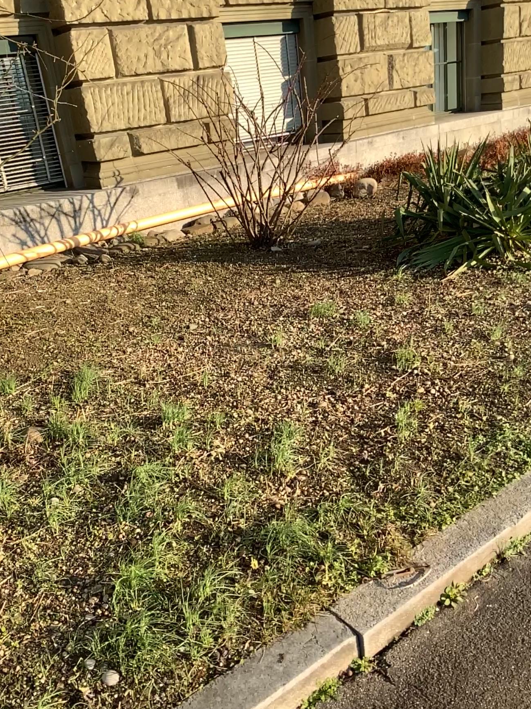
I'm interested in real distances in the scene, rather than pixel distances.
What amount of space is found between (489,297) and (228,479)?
2.43 meters

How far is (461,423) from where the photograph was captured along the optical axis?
2757mm

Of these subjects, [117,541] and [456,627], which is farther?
[117,541]

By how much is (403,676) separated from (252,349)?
219 cm

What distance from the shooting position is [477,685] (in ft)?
5.61

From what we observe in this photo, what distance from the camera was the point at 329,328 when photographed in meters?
3.91

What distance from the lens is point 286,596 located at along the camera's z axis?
1.93 m

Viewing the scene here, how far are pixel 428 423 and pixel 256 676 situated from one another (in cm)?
142

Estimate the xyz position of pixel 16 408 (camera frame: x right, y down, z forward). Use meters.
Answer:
(-1.20, 0.26, 3.13)

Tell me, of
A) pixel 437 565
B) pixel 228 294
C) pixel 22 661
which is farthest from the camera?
pixel 228 294

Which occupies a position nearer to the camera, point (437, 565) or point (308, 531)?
point (437, 565)

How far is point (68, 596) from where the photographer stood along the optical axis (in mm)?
2040

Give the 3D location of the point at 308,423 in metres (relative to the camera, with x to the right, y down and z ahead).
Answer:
(0.19, 0.31, 2.86)

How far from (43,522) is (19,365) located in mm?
1481

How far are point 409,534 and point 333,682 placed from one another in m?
0.57

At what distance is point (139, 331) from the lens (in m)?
4.05

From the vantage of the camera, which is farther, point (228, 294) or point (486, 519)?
point (228, 294)

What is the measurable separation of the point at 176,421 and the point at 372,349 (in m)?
1.23

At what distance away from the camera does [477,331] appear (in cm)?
365

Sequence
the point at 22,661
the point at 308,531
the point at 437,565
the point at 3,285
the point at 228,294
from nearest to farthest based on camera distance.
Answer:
the point at 22,661, the point at 437,565, the point at 308,531, the point at 228,294, the point at 3,285

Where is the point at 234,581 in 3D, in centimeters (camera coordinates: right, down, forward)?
(-10, 70, 200)

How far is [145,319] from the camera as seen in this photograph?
4.24 m

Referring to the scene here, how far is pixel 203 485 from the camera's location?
2.46 metres
